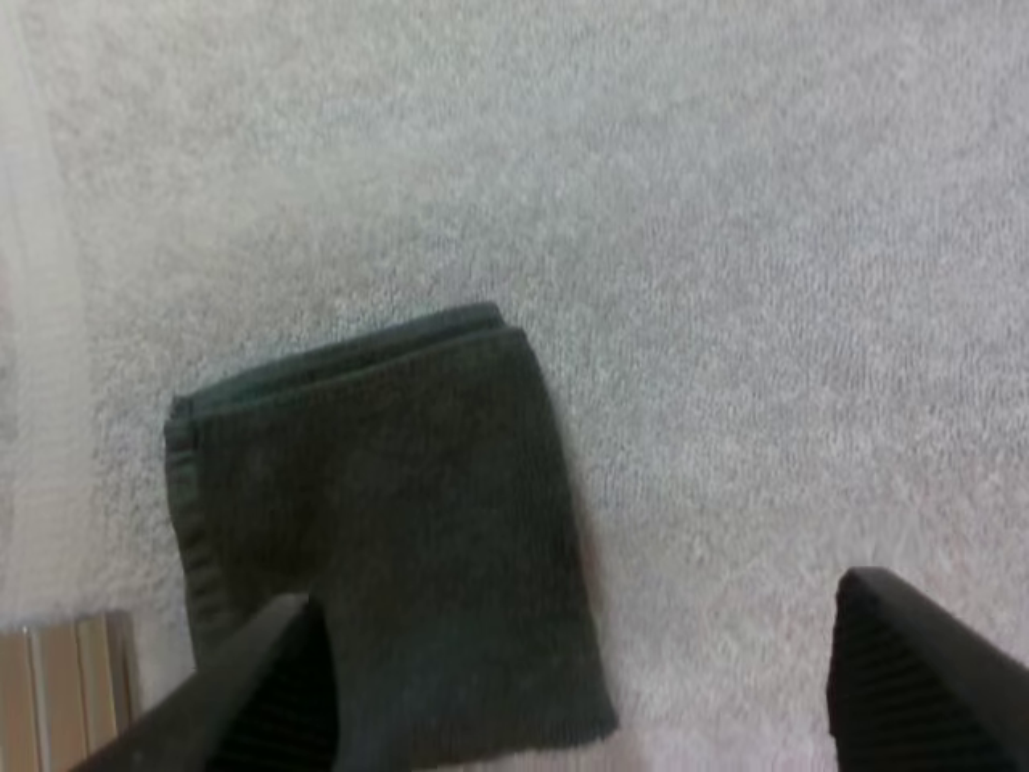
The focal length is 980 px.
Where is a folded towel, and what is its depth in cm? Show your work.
Location: (388, 517)
Edges: (186, 591), (576, 514)
Size in pixels = √((576 - 186)² + (591 - 514)²) = 398 px
True size ≈ 13.7 cm
Distance from the camera = focal length · true size / size in pixels = 980 · 13.7 / 398 = 33.7 cm
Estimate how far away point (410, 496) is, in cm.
34.1
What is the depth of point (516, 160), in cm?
37.6
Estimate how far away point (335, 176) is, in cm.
38.7
